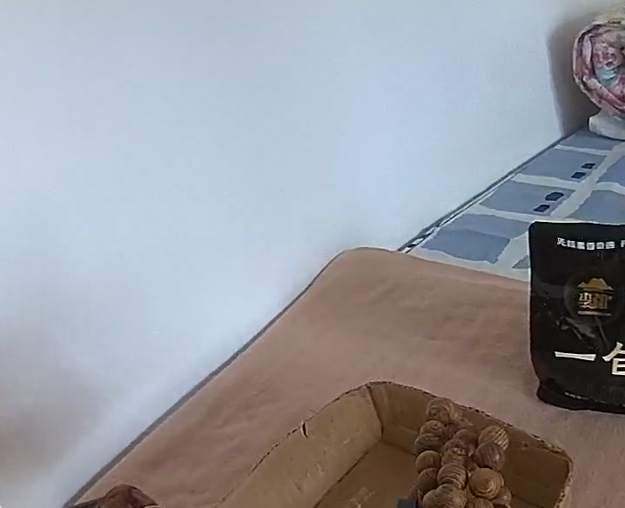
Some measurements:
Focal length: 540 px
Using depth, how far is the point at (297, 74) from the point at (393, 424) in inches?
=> Approximately 15.3 in
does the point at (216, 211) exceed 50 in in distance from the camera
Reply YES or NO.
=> NO
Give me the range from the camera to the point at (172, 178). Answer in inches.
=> Approximately 19.6 in
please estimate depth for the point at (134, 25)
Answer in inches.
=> Approximately 17.4 in
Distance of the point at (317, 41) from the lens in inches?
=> Approximately 22.9 in
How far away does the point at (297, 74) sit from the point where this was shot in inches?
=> Approximately 22.6 in
